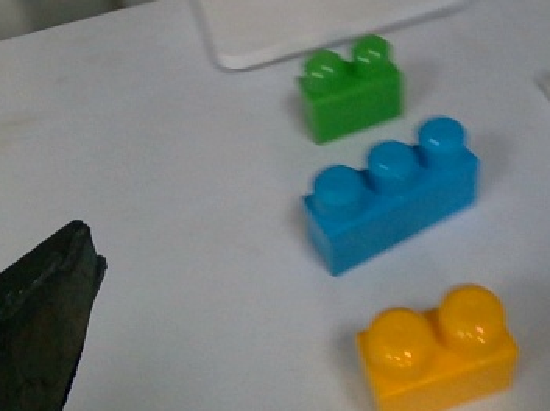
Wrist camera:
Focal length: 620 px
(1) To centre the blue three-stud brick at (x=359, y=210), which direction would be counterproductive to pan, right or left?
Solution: left
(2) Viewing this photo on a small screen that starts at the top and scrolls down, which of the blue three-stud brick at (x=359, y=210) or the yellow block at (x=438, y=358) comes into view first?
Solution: the blue three-stud brick
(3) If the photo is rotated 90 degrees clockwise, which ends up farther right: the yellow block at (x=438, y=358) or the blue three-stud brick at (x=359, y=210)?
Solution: the blue three-stud brick
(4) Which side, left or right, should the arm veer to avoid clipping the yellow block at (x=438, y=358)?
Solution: left
